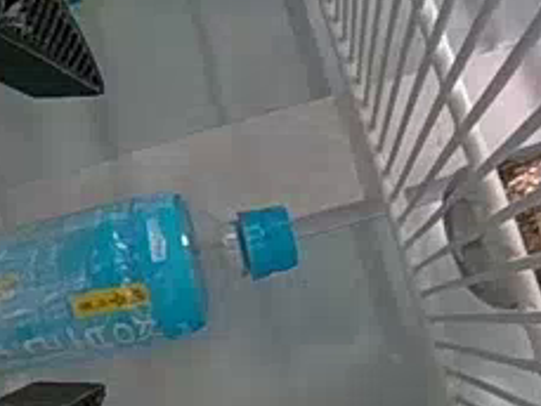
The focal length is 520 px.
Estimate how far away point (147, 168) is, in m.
0.386
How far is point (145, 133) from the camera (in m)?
0.401
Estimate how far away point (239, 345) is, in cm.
36.9
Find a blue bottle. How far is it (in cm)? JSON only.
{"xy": [81, 286], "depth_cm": 19.7}
